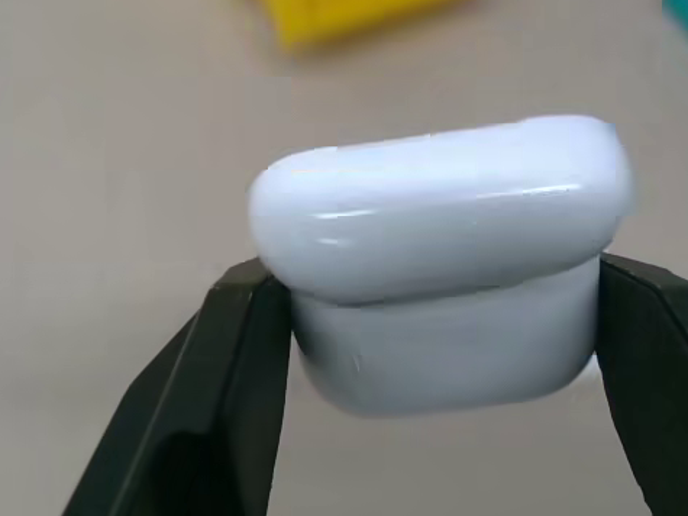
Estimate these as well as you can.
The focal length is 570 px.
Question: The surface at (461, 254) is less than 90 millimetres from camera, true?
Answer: Yes

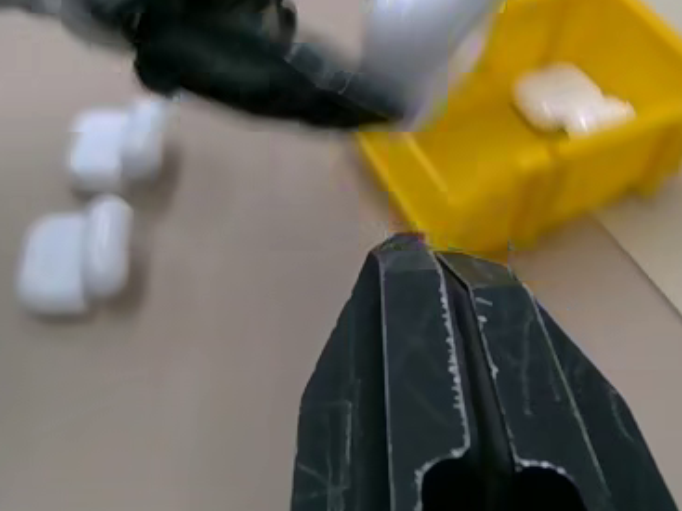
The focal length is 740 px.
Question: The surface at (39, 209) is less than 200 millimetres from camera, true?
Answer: No

